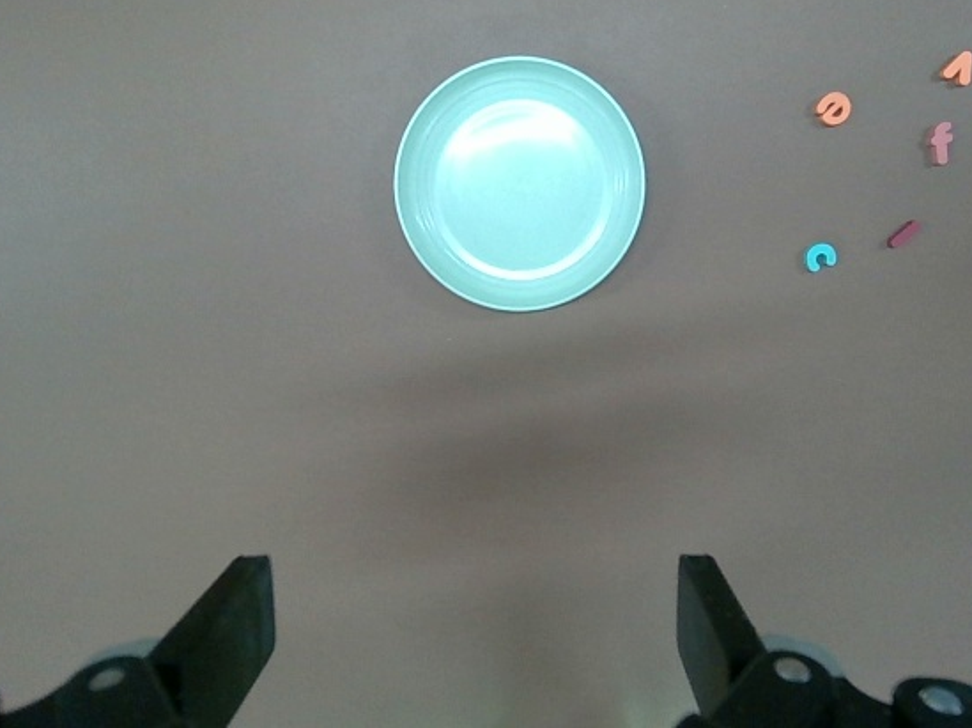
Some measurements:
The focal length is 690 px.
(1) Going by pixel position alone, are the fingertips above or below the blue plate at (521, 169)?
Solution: Below
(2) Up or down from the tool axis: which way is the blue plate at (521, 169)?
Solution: Up
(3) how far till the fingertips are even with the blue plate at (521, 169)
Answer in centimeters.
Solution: 40.8 cm
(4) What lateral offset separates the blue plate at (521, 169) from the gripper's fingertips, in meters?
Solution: Right by 0.010 m
